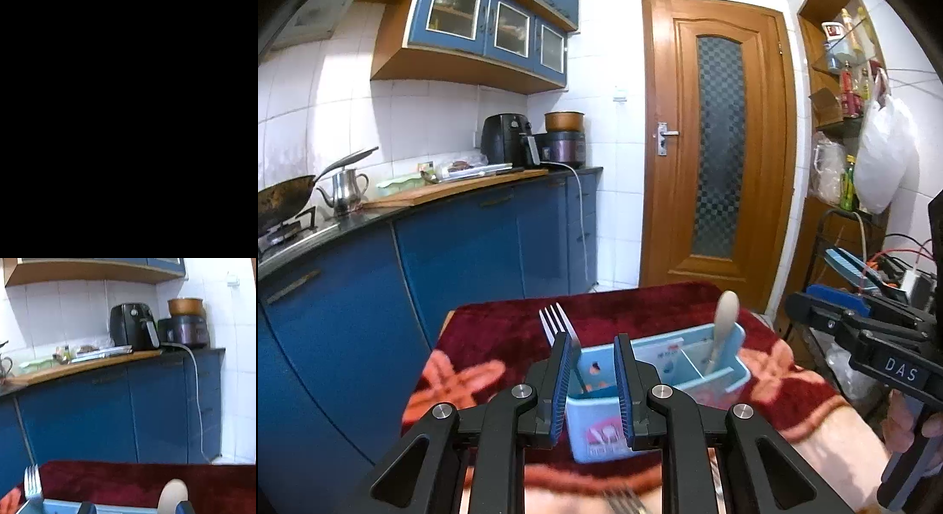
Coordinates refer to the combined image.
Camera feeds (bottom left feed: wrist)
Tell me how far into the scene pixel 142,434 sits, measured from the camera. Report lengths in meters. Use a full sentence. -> In camera coordinates, pixel 142,434 has a depth of 1.073 m.
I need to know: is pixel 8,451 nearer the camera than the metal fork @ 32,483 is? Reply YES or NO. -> NO
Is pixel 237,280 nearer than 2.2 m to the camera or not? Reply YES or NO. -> YES
